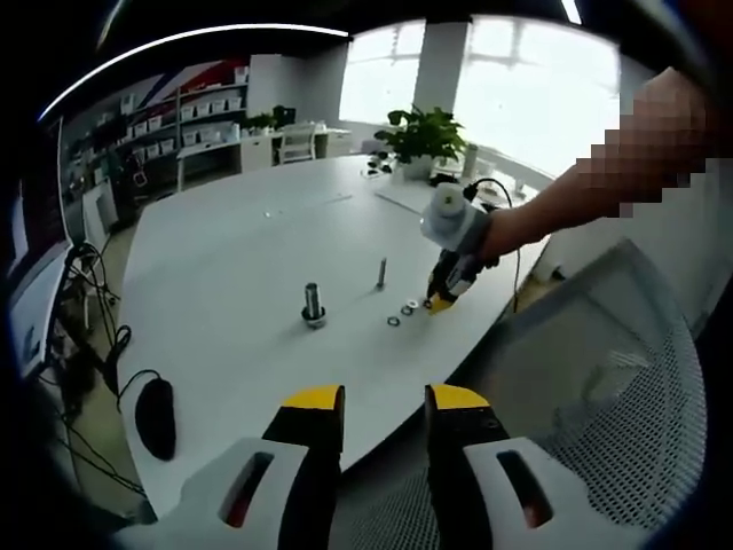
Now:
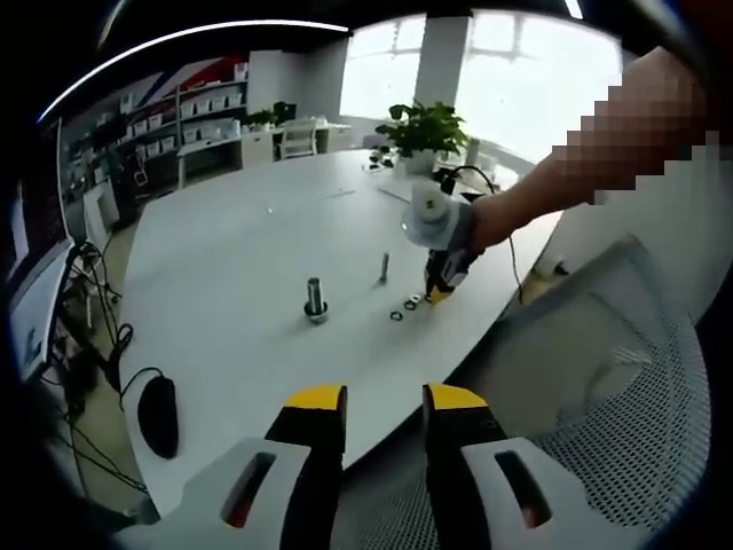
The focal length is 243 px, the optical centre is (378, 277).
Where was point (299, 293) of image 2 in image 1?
[297, 298]
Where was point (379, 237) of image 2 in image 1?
[377, 243]
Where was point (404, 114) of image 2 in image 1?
[403, 119]
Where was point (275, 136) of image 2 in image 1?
[274, 141]
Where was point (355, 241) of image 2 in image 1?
[353, 246]
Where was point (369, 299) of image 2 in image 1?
[366, 305]
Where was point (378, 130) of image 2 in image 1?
[377, 135]
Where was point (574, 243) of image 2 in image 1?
[572, 248]
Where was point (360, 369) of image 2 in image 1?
[358, 373]
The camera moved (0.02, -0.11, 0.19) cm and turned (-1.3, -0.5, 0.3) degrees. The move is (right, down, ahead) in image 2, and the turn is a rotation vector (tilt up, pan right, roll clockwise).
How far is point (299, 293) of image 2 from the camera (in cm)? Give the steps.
Same point in image 1: (297, 298)
Lens distortion: small
With the camera's turn undone = (297, 298) rotated by (1.3, 0.5, -0.3) degrees = (300, 293)
Shift in x = 300 - 299 = 1 px, too small to triangulate
Estimated depth ~ 39.0 cm
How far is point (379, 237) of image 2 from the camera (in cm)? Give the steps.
Same point in image 1: (377, 243)
Lens distortion: small
With the camera's turn undone = (377, 243) rotated by (1.3, 0.5, -0.3) degrees = (379, 237)
Shift in x = 379 - 379 = 0 px, too small to triangulate
Estimated depth ~ 55.3 cm
